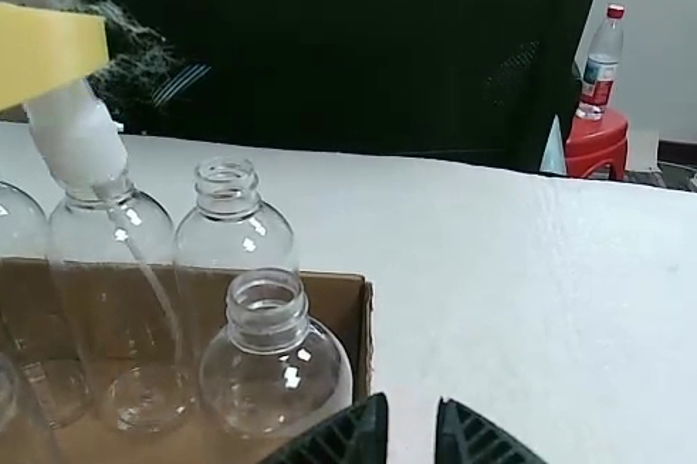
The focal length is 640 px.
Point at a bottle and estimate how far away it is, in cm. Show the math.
Position in the image: (276, 373)
Opposite edges: (200, 399), (319, 325)
Size in the image = sqrt((319 - 200)^2 + (399 - 325)^2) = 140 px
Physical size: about 3.7 cm
Depth = focal length * physical size / size in the image = 640 * 3.7 / 140 = 16.9 cm
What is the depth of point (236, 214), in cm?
19.7
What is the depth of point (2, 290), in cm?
24.9
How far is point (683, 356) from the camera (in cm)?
32.1
